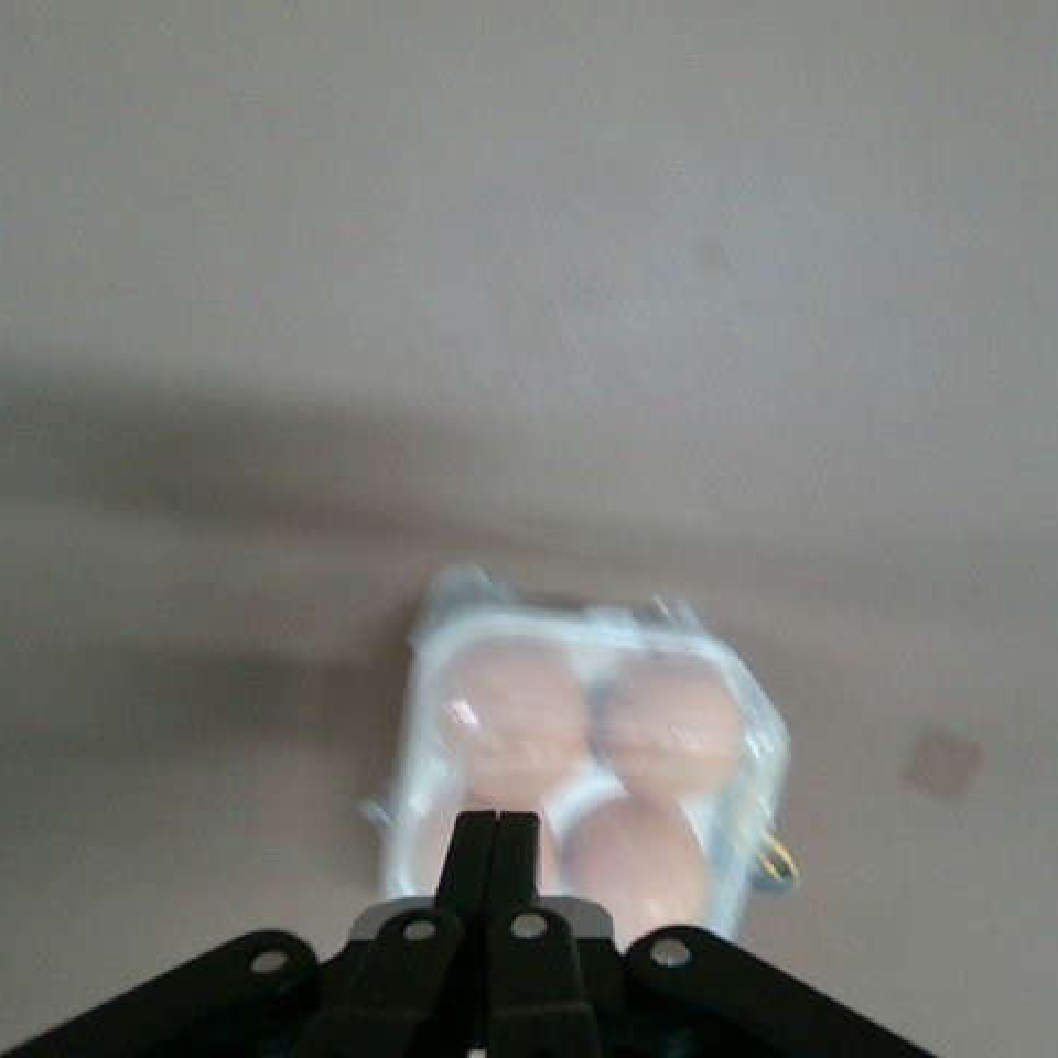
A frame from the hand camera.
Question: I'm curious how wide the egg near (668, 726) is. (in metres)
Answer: roughly 0.041 metres

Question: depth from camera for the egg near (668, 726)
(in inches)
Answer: Looks like 9.3 inches.

